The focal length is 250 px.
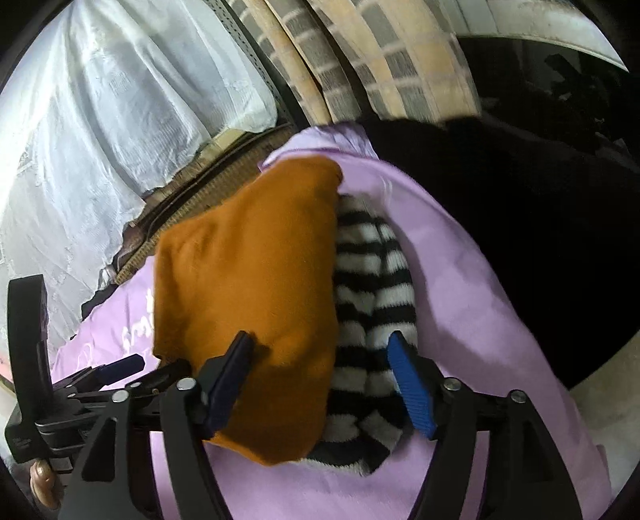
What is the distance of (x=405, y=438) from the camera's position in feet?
0.38

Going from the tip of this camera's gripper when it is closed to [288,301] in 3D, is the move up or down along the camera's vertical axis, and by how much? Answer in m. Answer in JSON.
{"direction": "up", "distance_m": 0.022}

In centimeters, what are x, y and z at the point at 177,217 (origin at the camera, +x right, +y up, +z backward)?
(-41.5, 15.6, -60.8)

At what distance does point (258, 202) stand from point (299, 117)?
57.7cm

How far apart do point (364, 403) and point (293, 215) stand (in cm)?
11.7

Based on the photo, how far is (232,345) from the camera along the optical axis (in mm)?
97

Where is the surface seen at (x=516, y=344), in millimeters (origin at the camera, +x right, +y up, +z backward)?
(120, -45, -112)

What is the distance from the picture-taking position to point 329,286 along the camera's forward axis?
0.445 feet

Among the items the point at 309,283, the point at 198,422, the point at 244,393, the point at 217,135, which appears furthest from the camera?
the point at 217,135

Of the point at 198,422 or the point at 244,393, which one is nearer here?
the point at 198,422

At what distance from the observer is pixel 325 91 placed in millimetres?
257

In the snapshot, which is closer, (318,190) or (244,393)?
(244,393)

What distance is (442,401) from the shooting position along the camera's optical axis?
0.226 feet

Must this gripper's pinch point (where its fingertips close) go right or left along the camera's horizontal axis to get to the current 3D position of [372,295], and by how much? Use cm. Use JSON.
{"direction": "right", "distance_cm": 3.2}

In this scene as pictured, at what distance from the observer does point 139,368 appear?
18.7 centimetres

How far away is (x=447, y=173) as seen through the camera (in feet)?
0.85

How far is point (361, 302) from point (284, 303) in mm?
56

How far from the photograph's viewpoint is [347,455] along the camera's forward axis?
0.313 ft

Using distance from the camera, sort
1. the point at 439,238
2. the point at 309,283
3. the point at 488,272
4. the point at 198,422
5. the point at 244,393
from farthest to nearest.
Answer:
the point at 439,238 > the point at 488,272 > the point at 309,283 > the point at 244,393 > the point at 198,422

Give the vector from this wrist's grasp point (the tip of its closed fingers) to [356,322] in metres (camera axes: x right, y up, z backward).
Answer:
(0.019, 0.007, -0.013)

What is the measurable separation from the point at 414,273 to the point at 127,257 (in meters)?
0.82

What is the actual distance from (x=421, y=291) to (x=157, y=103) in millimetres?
715

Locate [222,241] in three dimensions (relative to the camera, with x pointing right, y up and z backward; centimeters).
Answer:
(-7.2, 2.2, -16.7)

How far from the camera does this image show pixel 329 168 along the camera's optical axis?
0.19m

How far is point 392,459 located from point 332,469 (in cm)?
4.1

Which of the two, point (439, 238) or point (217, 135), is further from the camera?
point (217, 135)

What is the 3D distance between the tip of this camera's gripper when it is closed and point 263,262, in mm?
54
